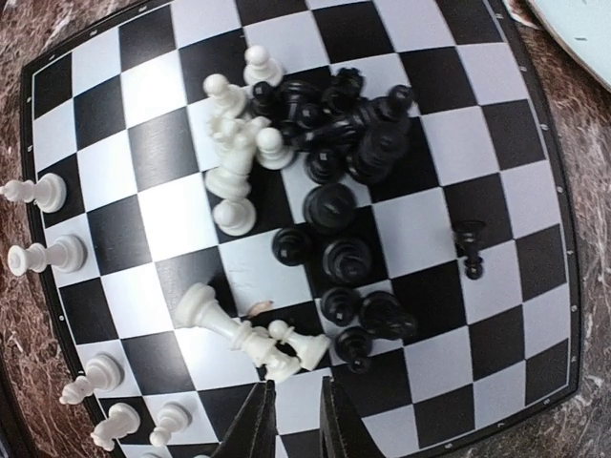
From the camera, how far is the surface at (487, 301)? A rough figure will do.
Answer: approximately 128 millimeters
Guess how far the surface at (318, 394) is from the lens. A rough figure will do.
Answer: approximately 133 millimeters
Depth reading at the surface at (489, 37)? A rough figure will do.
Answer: approximately 124 millimeters
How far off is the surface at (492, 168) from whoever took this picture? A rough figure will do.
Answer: approximately 126 millimeters
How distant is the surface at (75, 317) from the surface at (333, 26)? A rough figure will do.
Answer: approximately 188 millimeters
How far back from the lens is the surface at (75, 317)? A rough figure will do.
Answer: approximately 137 millimeters
